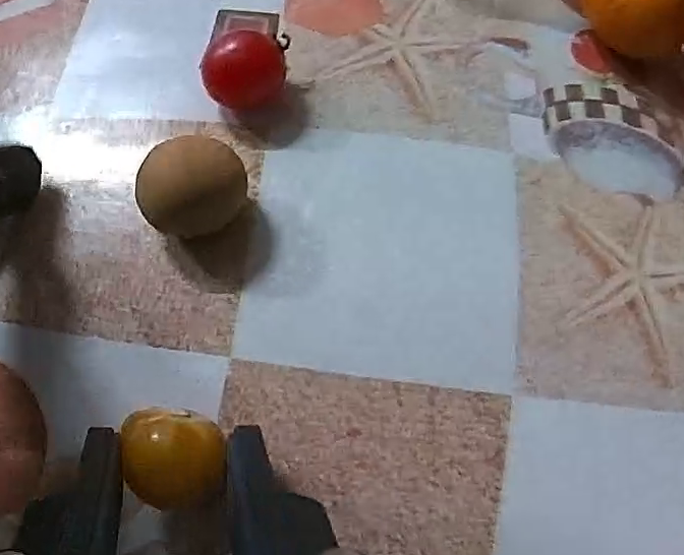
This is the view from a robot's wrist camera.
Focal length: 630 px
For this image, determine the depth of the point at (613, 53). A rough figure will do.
It's about 178 mm away.
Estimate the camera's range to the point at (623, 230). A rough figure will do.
155 mm or so.
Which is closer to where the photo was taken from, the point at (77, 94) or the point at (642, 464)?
It looks like the point at (642, 464) is nearer.
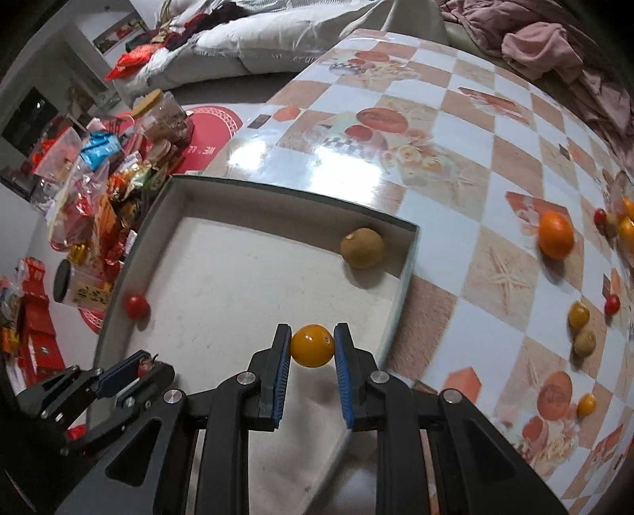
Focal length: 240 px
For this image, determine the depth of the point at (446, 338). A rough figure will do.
It's about 137 mm away.
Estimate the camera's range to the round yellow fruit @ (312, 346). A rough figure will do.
104 mm or so.
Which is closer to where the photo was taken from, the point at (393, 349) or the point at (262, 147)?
It looks like the point at (393, 349) is nearer.
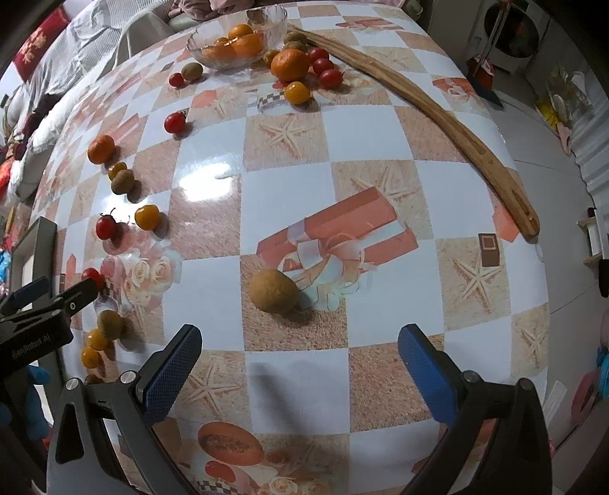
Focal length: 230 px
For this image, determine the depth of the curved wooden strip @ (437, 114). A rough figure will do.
It's about 145 mm away.
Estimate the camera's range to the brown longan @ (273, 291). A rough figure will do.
123 mm or so.
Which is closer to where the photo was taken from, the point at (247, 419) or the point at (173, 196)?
It looks like the point at (247, 419) is nearer.
